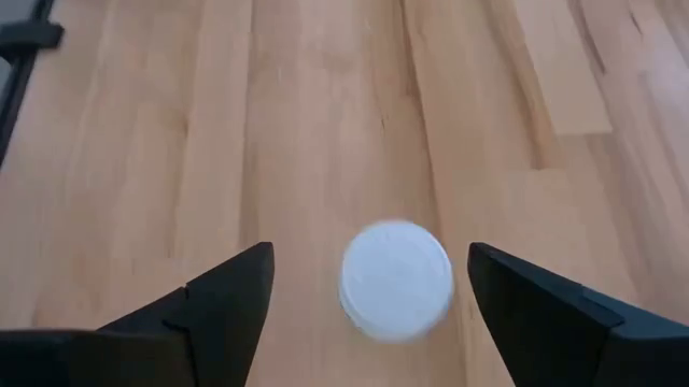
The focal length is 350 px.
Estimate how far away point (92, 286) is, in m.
0.237
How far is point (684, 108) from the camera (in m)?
0.255
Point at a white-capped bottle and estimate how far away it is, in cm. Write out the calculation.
Location: (395, 281)
Opposite edges: (339, 281), (453, 281)
Apparent size = 453 - 339 = 114 px
Real size ≈ 4.4 cm
Distance from the camera = focal length * real size / apparent size = 350 * 4.4 / 114 = 13.5 cm
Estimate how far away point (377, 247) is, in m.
0.139
